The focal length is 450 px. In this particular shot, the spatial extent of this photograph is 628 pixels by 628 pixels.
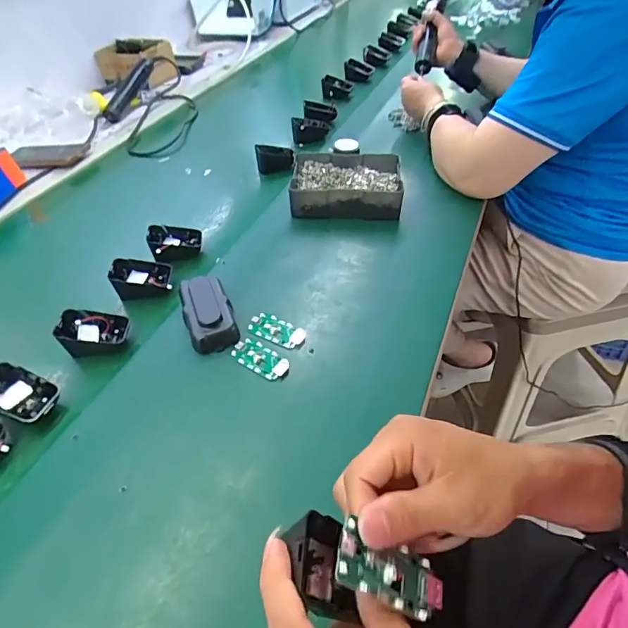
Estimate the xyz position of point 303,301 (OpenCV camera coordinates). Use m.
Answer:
(-0.013, -0.014, 0.532)

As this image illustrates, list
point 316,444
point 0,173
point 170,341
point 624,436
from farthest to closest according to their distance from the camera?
1. point 624,436
2. point 0,173
3. point 170,341
4. point 316,444

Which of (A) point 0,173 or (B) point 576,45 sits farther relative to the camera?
(A) point 0,173

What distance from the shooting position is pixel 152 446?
40.0cm

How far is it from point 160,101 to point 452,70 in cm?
65.8

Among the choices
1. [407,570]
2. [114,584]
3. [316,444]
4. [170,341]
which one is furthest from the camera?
[170,341]

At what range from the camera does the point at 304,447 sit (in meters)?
0.401

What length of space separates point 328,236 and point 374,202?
81mm

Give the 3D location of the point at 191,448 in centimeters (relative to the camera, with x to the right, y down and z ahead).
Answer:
(-10.7, 11.8, 39.8)

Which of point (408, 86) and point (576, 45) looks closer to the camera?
point (576, 45)

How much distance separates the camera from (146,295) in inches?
21.45

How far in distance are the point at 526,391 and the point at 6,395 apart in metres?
0.888

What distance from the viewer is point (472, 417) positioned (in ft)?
3.704

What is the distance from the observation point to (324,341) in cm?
48.7

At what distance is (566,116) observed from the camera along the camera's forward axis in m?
0.584

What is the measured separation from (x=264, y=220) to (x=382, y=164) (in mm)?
203

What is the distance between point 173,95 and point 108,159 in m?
0.298

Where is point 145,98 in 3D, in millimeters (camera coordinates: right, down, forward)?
(-394, -504, 1058)

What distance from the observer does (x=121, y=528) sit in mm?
352

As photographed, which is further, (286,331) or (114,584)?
(286,331)

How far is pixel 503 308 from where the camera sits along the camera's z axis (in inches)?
32.46

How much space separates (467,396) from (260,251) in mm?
747

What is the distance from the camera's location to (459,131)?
0.661 meters
